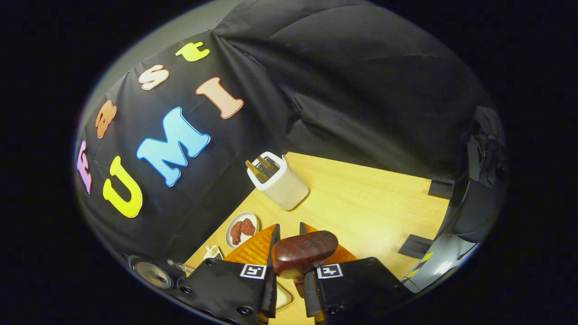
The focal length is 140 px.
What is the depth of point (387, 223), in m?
0.270
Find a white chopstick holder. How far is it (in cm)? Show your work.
Pixel: (279, 183)
Edges: (260, 192), (290, 168)
Apparent size = √((290 − 260)² + (192 − 168)²) = 38 px
True size ≈ 11.8 cm
Depth = focal length × true size / apparent size = 140 × 11.8 / 38 = 43.5 cm
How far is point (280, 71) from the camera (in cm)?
68.3
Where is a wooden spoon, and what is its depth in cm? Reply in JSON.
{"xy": [303, 254], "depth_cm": 6.1}
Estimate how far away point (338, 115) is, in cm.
73.8
